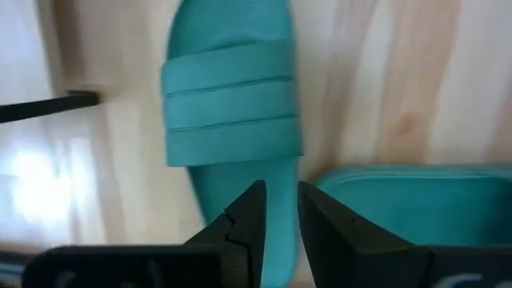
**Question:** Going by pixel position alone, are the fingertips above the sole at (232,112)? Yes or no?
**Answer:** no

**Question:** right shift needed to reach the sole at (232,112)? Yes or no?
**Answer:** no

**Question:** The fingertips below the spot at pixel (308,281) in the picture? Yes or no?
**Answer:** no

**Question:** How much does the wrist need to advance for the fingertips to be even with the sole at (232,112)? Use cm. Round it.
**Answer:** roughly 6cm

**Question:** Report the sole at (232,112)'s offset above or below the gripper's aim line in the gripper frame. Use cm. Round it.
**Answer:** up: 2cm

